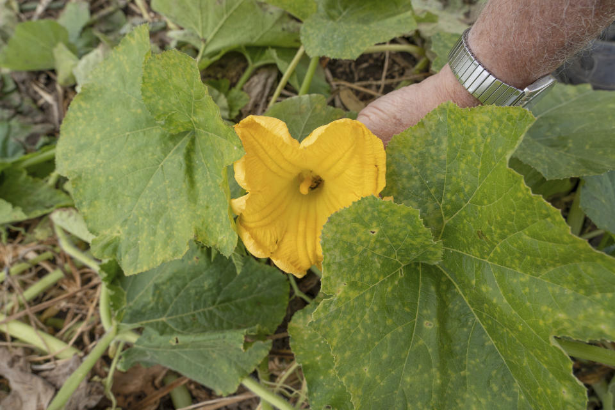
**Question:** How far off is the green leaf at column 148, row 158 from whoever took this picture?
**Answer:** 44.8 cm

**Question:** How far off is the leaf stem at column 286, row 76 from whoever took this picture?
**Answer:** 56.4 cm

**Question:** How far off is the silver wristwatch at column 489, row 82 from whoever took this picture?
**Answer:** 42.6 cm

**Question:** How far off is the yellow pumpkin blossom at column 300, row 186 from whoever took this picture?
**Answer:** 41.1 cm

**Question:** How far off is the spot at column 205, row 216 from whoever took this picture?
**Answer:** 42.1 cm

**Question:** How far off is the spot at column 40, row 194 from whoever took this picture?
**Answer:** 58.7 cm

